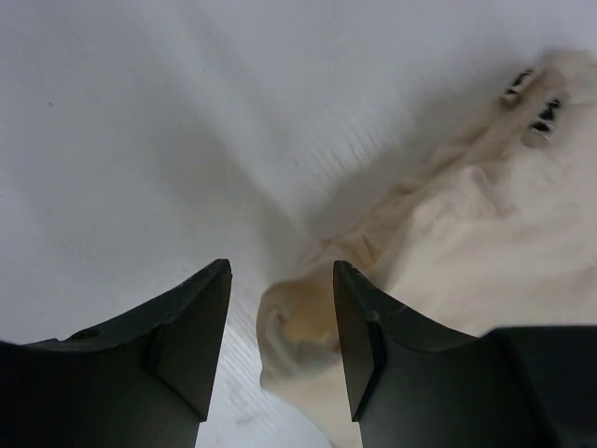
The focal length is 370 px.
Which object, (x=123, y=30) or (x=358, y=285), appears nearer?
(x=358, y=285)

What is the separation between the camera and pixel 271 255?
0.192 metres

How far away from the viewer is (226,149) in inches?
6.93

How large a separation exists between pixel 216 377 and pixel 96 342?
0.153m

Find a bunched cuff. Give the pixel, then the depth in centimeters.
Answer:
[298,327], 16.2 centimeters

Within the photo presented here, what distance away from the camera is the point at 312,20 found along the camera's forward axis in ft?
0.545

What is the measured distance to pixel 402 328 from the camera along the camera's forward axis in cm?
7.8

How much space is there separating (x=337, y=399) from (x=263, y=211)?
10.5 centimetres

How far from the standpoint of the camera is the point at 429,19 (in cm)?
17.2

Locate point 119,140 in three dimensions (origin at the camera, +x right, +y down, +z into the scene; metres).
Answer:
(-0.084, -0.041, 0.169)

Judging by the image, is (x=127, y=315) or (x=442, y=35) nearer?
(x=127, y=315)

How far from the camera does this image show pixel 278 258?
19.3cm

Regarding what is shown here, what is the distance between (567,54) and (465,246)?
108mm

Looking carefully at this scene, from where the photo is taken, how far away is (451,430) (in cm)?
4.9

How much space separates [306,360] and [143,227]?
4.02 inches

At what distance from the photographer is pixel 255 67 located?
168 millimetres

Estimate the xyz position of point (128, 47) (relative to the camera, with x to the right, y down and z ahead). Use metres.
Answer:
(-0.076, -0.081, 0.160)

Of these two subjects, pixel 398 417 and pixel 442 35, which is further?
pixel 442 35
